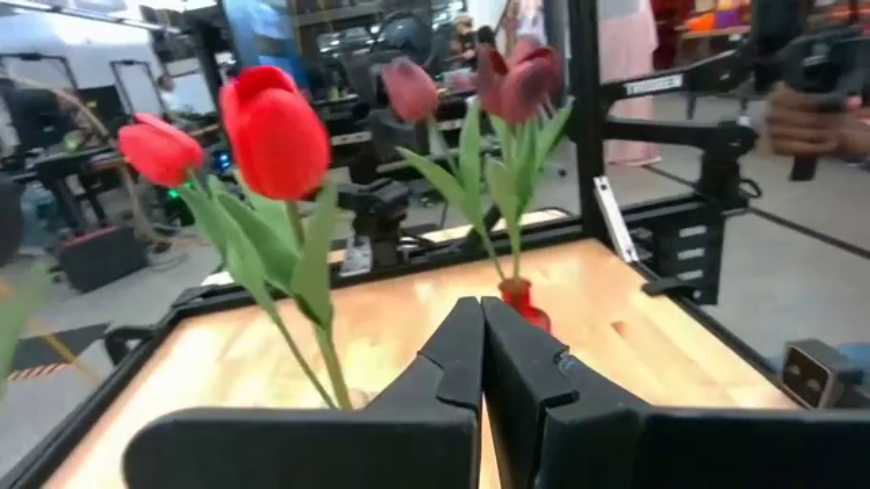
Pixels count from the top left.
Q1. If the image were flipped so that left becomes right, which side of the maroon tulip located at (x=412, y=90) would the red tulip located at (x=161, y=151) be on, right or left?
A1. right

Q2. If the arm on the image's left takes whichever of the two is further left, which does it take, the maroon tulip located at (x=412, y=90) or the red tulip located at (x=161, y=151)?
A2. the red tulip

